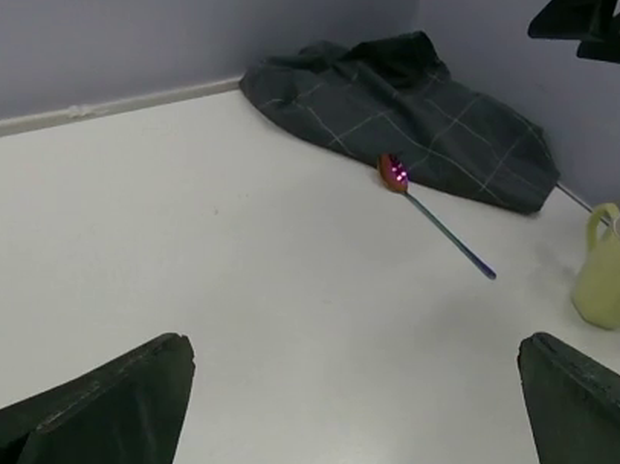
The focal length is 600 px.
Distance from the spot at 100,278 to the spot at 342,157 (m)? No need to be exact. 0.33m
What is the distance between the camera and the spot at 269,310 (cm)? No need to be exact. 55cm
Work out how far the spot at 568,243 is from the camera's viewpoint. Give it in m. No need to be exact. 0.72m
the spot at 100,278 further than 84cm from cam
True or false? false
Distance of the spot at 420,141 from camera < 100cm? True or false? true
